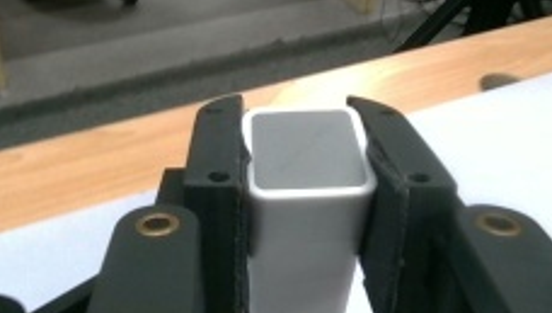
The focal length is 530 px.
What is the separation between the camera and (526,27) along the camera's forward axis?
575 mm

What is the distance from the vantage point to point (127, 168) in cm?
38.5

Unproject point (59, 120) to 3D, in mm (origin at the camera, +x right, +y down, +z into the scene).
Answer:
(-544, -91, 1277)

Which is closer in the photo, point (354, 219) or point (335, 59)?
point (354, 219)

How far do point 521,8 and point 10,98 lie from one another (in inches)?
55.61

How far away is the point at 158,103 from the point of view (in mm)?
1353

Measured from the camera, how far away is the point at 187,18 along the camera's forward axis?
5.431 ft

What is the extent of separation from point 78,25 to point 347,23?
862 millimetres

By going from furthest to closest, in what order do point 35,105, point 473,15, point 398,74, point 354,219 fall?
point 473,15 > point 35,105 > point 398,74 > point 354,219

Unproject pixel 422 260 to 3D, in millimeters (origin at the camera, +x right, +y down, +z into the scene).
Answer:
(22, 16, 83)

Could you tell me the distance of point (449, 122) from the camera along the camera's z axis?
42.3 cm

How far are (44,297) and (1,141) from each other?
1065mm

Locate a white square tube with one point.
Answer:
(303, 222)

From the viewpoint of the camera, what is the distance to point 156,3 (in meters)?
1.708

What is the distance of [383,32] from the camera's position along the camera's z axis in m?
1.685

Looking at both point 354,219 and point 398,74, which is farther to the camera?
point 398,74

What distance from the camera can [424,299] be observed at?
85mm

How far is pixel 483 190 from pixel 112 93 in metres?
1.166
